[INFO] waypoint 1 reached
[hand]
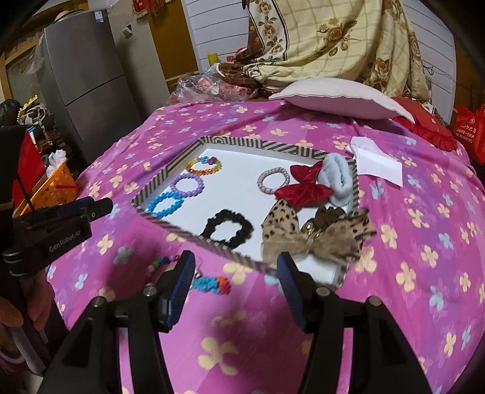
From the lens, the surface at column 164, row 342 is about 16.3 centimeters away.
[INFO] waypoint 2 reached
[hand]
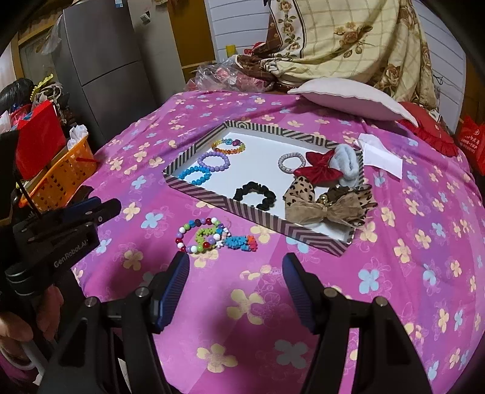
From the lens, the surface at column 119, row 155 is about 50.9 centimeters away.
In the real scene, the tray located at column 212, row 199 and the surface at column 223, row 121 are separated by 28.2 centimeters, point to point.
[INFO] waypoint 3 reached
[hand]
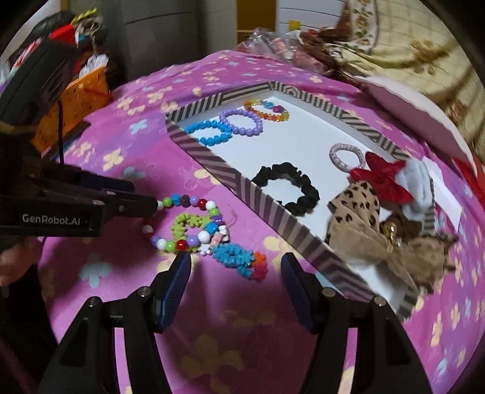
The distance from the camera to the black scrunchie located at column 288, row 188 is 18.1 centimeters.
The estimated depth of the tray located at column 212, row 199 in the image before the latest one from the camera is 28.8 centimeters.
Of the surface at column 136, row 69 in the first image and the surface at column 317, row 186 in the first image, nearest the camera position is the surface at column 317, row 186 in the first image.
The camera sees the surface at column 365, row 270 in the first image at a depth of 17.6 centimeters.
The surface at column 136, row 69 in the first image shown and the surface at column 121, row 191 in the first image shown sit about 157.7 centimeters from each other.
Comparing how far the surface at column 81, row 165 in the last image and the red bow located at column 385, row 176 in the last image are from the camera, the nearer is the red bow located at column 385, row 176 in the last image.
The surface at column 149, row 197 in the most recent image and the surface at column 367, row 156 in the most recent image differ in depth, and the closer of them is the surface at column 149, row 197 in the most recent image.
